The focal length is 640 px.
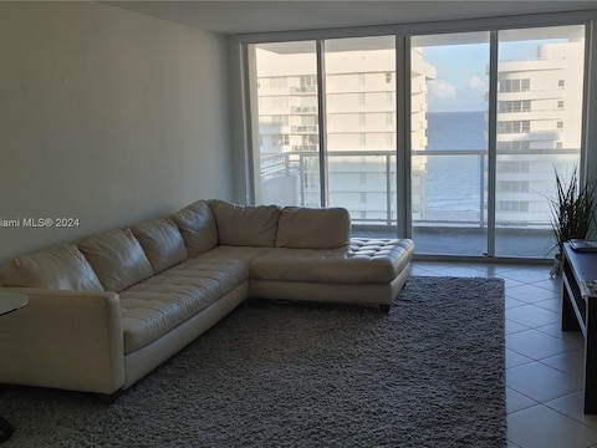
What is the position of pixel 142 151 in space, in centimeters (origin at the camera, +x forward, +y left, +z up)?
(506, 123, 57)

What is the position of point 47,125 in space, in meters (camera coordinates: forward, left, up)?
(4.02, 1.56, 0.62)

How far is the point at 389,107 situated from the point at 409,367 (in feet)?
10.8

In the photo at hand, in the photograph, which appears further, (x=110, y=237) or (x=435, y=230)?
(x=435, y=230)

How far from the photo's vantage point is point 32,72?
387 centimetres

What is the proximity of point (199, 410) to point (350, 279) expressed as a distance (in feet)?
5.55

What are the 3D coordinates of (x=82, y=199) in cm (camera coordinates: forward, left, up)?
(435, 146, 16)

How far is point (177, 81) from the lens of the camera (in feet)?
18.4

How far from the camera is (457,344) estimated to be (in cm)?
391

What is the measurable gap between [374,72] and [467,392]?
12.4 feet

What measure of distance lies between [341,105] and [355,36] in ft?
2.21

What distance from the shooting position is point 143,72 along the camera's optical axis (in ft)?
16.6

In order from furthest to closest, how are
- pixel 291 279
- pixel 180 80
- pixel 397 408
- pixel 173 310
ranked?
pixel 180 80 > pixel 291 279 > pixel 173 310 > pixel 397 408

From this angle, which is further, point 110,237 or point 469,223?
point 469,223

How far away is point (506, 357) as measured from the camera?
12.2 ft

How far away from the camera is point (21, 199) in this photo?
12.5ft

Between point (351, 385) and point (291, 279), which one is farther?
point (291, 279)

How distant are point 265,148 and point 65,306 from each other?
12.6 ft

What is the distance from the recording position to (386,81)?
243 inches

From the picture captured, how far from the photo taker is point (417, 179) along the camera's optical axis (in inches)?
247

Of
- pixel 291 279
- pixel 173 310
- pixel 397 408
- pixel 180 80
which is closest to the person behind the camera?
pixel 397 408

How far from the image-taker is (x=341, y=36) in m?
6.15

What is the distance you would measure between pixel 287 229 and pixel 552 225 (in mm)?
2542
